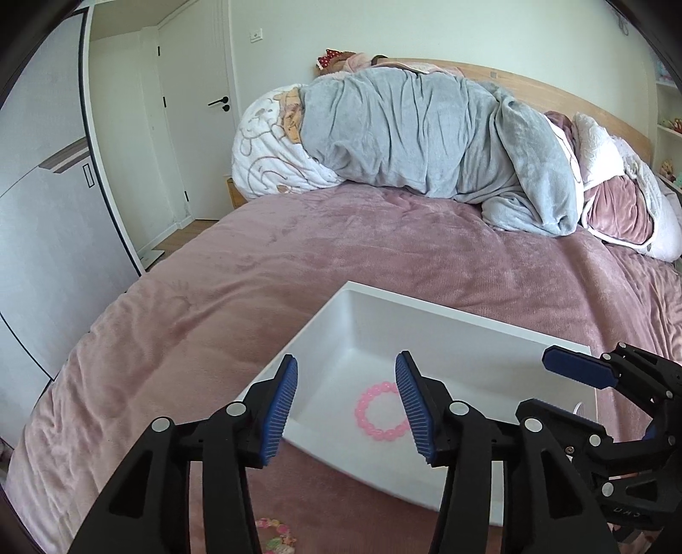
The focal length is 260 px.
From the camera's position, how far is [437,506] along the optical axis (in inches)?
4.32

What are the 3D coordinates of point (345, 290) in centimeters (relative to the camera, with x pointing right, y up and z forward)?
(0.2, 0.4, 29.3)

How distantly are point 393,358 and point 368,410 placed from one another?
7.5 centimetres

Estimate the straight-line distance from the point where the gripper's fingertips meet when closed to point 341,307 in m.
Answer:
0.17

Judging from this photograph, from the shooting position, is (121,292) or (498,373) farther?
(121,292)

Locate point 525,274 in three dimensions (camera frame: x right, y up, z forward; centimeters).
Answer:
(34.2, 3.7, 40.5)

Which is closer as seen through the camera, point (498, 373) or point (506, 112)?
point (498, 373)

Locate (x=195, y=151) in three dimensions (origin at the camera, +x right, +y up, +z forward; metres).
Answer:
(-1.201, 1.159, 1.635)

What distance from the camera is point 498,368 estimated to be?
0.24m

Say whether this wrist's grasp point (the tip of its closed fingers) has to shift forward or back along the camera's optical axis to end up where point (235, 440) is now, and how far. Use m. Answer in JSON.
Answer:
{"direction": "back", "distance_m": 0.067}

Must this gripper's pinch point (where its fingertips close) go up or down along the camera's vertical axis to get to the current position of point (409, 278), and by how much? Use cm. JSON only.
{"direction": "up", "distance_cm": 6.3}

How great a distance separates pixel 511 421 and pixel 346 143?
0.72 meters

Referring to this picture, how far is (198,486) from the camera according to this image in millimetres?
183

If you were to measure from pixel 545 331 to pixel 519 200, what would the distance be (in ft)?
1.27

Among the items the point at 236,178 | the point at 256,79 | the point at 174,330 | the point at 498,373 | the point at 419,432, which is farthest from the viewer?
the point at 256,79

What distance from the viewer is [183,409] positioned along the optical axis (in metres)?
0.25

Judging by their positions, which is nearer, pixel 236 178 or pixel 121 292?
pixel 236 178

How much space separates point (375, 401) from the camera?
0.917 ft

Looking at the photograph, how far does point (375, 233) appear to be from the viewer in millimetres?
559

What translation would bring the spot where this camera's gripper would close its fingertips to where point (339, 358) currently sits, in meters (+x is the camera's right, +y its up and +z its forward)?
(-0.005, -0.046, 0.194)

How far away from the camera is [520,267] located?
42.5 centimetres

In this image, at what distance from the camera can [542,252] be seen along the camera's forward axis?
0.44m

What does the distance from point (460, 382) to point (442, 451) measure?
0.812ft

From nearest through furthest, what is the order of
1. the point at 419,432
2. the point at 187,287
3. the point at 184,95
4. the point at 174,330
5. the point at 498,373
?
1. the point at 419,432
2. the point at 498,373
3. the point at 174,330
4. the point at 187,287
5. the point at 184,95

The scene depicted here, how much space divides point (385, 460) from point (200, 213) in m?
2.48

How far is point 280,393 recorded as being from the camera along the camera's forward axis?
0.299 ft

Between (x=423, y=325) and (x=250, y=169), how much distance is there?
0.71 m
